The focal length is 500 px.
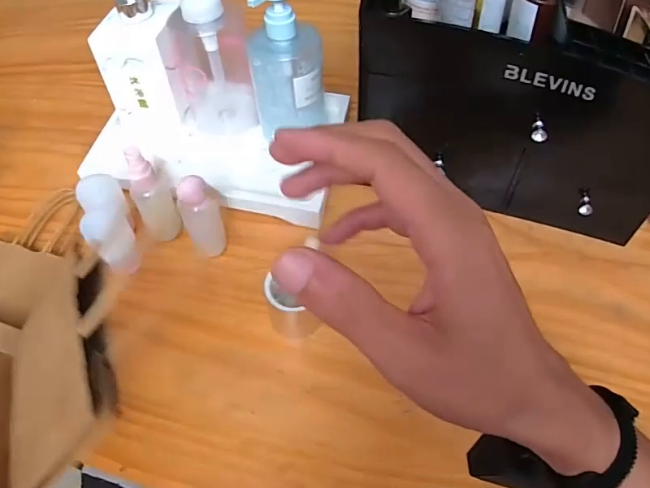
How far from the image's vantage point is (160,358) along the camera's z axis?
15.17 inches

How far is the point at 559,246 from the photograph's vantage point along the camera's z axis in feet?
1.507

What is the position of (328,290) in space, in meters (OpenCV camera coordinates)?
(0.001, 0.016, 0.178)

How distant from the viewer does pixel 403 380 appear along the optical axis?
179 millimetres

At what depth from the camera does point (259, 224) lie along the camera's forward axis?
1.465ft

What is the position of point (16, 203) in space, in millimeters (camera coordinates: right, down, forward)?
(-322, -48, 453)

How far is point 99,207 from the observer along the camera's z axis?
0.381 metres

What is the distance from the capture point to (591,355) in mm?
388

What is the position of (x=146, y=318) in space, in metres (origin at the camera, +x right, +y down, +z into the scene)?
(-0.151, 0.064, 0.402)

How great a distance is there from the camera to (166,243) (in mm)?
445

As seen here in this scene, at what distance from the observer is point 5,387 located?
0.252 meters

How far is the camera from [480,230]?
17.6 centimetres
